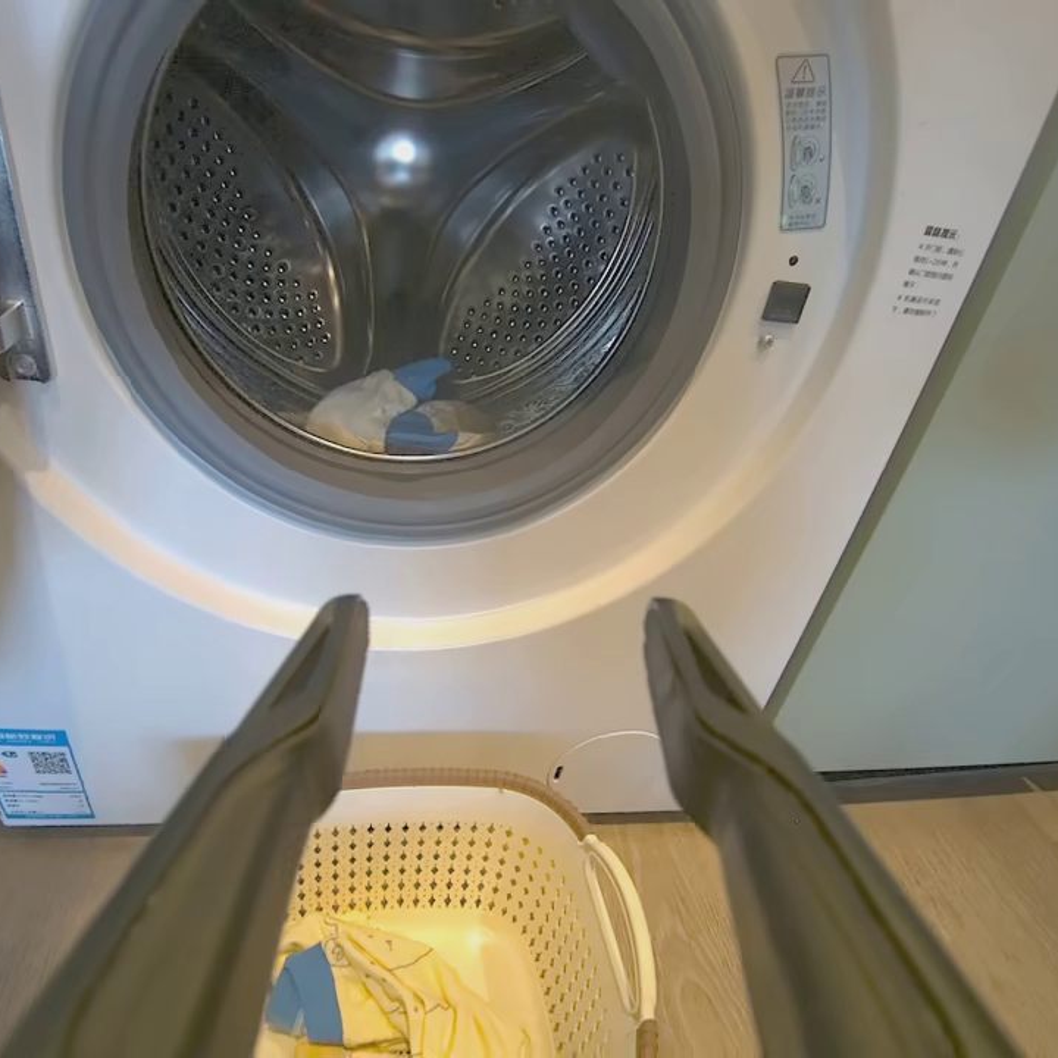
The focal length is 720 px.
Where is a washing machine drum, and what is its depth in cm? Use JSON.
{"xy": [412, 185], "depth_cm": 38.7}
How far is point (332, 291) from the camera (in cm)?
41.3
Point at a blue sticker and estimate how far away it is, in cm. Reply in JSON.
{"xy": [27, 758], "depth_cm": 48.8}
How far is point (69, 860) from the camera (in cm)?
54.6
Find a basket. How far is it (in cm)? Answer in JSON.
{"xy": [451, 854], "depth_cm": 51.8}
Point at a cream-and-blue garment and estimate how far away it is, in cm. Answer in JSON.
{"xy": [372, 997], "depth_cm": 43.7}
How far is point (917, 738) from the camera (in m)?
0.612
